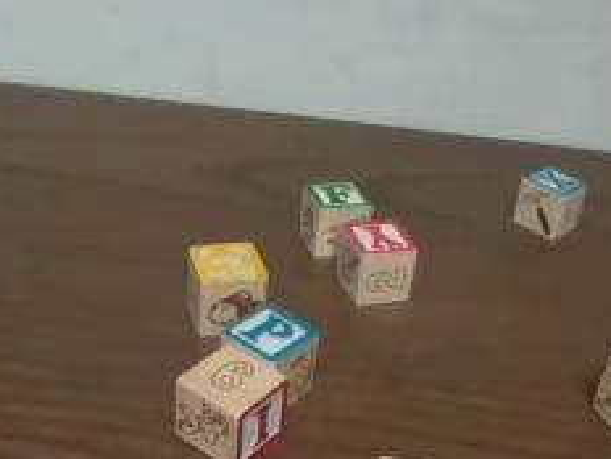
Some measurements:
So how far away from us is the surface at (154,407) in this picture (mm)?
Approx. 349 mm.

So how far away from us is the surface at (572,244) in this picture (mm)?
Approx. 496 mm.

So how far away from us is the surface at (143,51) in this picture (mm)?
Approx. 604 mm.

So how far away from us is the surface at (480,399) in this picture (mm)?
Approx. 369 mm.

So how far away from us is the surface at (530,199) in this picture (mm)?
Approx. 500 mm.

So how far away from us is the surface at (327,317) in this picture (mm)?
Approx. 411 mm.

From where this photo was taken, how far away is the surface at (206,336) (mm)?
Approx. 389 mm.

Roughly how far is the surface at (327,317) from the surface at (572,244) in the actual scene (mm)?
Approx. 174 mm.

